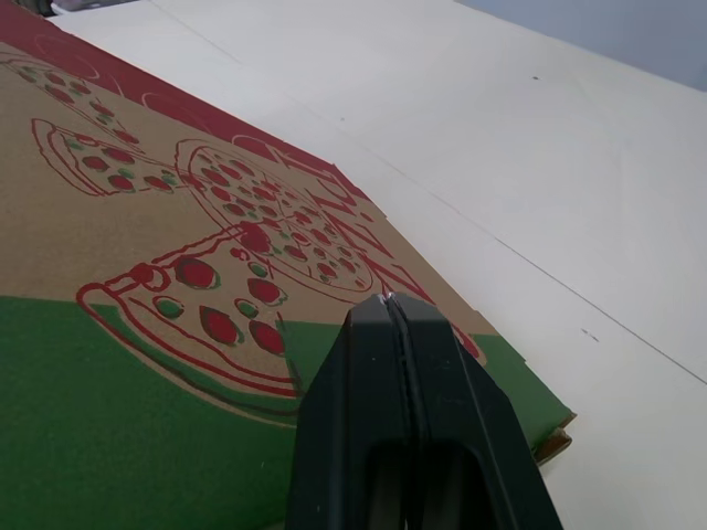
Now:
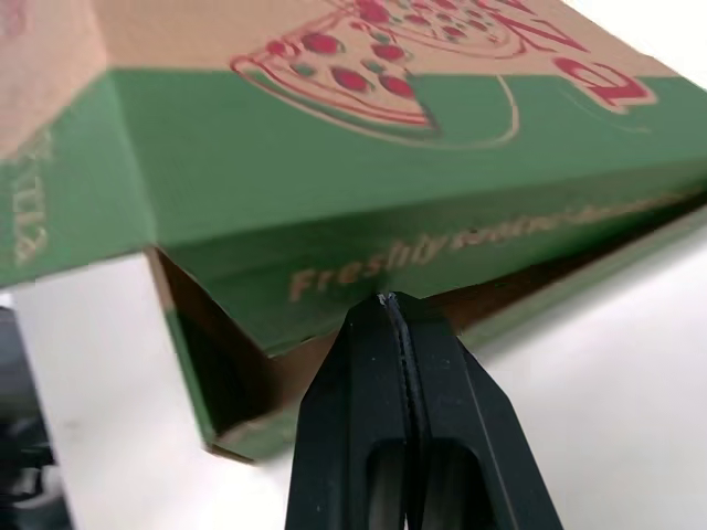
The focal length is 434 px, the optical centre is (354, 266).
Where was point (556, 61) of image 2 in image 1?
hidden
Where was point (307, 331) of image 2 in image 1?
out of view
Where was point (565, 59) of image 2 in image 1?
hidden
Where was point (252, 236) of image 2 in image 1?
out of view
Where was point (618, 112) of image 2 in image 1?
hidden
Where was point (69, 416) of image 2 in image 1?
out of view
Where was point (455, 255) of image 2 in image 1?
out of view
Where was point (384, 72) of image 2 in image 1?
moved
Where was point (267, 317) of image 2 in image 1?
out of view
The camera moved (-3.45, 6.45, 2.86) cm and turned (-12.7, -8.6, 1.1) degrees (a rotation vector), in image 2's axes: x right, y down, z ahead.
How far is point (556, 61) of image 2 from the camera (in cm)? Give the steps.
Match in image 1: hidden, so can't triangulate
Depth ≈ 14.9 cm
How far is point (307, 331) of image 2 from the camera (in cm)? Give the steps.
Match in image 1: out of view, so can't triangulate
Depth ≈ 10.0 cm
